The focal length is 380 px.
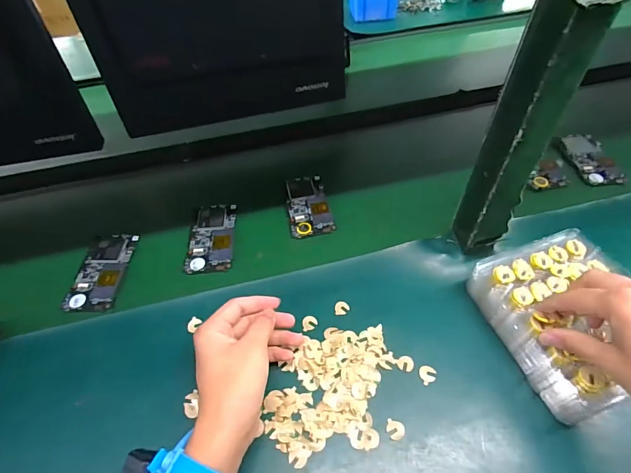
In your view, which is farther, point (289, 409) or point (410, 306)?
point (410, 306)

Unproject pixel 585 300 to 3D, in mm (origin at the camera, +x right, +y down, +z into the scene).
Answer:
(235, 56, 331)

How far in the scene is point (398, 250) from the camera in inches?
20.05

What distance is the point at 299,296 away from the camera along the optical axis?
472mm

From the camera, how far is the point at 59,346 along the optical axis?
1.375 ft

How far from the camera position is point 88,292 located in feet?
1.637

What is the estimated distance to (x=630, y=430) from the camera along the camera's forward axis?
1.239 ft

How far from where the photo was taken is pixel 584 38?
289mm

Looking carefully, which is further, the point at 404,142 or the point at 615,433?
the point at 404,142

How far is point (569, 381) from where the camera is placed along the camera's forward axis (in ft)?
1.173

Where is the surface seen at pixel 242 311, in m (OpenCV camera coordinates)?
(-0.077, 0.079, 0.396)

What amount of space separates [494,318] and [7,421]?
0.528m

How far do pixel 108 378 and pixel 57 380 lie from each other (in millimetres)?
50

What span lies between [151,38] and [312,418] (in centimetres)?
52.4

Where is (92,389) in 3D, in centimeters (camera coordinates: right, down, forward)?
(-24.6, 16.9, 41.9)

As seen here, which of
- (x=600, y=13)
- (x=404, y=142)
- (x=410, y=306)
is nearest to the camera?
(x=600, y=13)

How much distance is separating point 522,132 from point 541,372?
0.237 meters

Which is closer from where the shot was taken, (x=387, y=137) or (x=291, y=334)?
(x=291, y=334)

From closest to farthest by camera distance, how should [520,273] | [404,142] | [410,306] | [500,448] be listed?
[500,448] < [520,273] < [410,306] < [404,142]

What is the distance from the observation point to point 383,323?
0.449 meters

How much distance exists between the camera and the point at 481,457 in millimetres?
362

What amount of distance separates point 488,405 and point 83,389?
435 millimetres

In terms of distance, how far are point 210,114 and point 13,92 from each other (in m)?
0.280
